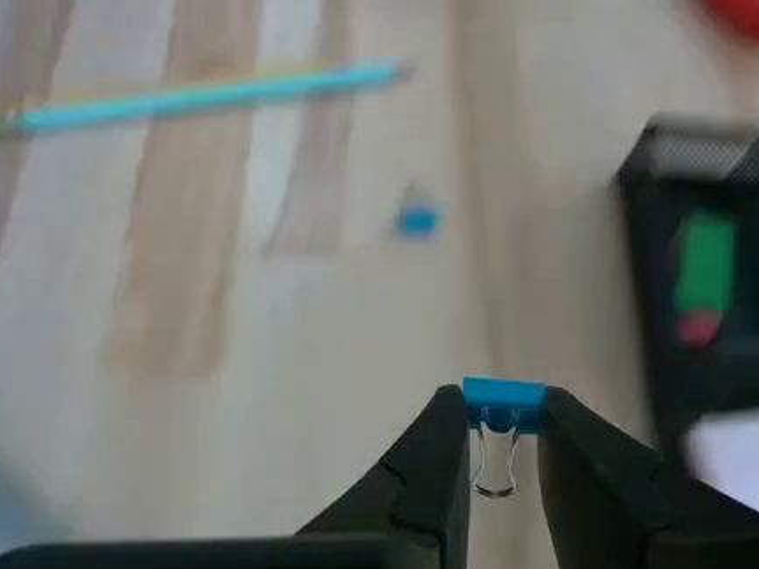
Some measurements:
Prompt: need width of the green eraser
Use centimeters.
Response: 2.4

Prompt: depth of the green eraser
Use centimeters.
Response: 24.4

